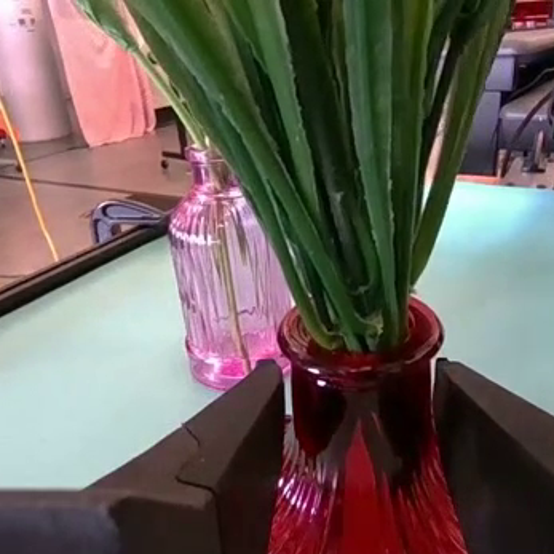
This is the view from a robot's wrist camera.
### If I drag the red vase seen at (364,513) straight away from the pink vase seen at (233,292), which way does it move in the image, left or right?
right

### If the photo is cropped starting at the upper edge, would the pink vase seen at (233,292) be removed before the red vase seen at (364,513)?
yes

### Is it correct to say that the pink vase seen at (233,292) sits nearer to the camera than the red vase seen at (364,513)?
no

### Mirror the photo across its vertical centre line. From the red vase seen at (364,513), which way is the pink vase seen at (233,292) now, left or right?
right

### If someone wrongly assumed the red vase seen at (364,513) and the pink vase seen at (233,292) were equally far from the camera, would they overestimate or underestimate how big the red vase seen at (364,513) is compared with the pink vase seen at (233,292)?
overestimate

